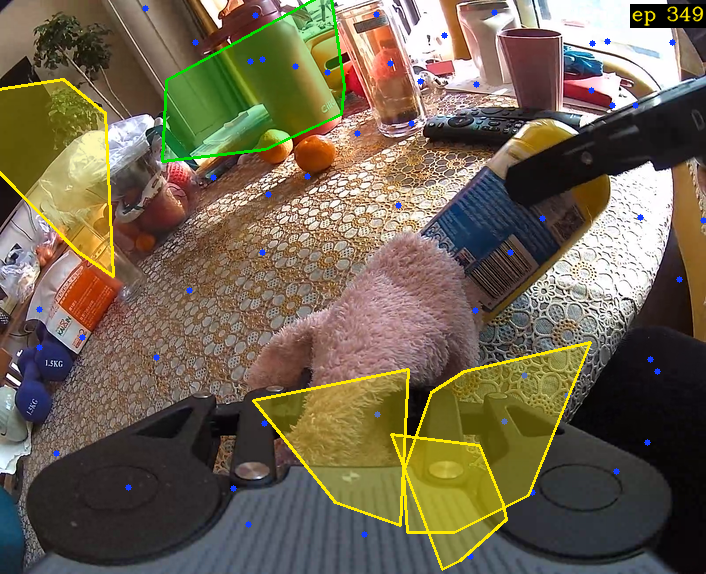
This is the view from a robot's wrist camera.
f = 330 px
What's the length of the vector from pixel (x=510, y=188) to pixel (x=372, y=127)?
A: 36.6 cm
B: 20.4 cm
A

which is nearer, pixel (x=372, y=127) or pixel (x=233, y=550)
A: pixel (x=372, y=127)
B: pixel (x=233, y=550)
B

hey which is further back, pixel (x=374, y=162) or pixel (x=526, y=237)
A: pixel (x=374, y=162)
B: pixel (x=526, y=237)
A

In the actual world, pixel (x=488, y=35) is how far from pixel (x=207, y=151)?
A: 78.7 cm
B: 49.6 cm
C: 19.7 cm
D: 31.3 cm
B

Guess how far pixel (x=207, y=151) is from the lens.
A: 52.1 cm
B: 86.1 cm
A

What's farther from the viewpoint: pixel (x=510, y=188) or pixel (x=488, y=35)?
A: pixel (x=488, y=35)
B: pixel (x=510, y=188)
A

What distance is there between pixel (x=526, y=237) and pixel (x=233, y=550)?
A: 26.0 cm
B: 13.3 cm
B

